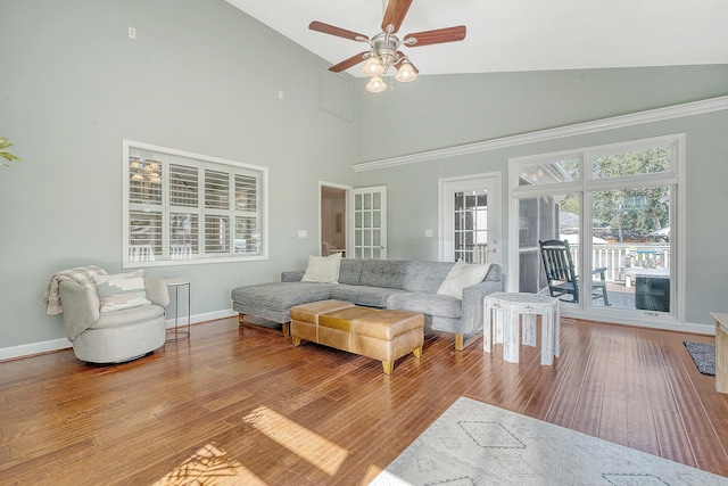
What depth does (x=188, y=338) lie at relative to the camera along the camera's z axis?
3.77 metres

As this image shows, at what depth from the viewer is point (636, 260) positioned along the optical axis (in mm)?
4211

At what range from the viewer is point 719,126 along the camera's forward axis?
11.9 feet

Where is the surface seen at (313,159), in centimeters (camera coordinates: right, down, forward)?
(-93, -153, 607)

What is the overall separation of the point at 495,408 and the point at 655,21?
3711 millimetres

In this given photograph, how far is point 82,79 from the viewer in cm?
351

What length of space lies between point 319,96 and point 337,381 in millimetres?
5283

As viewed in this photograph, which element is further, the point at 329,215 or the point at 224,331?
the point at 329,215

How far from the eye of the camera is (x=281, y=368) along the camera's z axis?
9.44ft

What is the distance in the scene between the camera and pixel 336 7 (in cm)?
434

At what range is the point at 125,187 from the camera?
3.81m

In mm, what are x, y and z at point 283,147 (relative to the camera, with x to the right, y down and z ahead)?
(-1347, -1605, 5551)

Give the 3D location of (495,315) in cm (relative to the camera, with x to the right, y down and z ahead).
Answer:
(133, 74, 334)

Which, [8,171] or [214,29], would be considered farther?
[214,29]

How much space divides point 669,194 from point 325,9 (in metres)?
4.94

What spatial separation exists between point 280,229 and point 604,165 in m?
4.78

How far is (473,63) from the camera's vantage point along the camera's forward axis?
193 inches

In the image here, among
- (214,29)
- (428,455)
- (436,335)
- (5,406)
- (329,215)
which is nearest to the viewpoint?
(428,455)

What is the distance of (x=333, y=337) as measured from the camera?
10.1 ft

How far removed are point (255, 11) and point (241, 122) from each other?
5.41 feet

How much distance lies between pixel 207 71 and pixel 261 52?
1026 mm

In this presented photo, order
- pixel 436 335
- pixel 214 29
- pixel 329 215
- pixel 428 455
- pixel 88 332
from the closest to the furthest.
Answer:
pixel 428 455
pixel 88 332
pixel 436 335
pixel 214 29
pixel 329 215

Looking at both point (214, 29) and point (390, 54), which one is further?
point (214, 29)
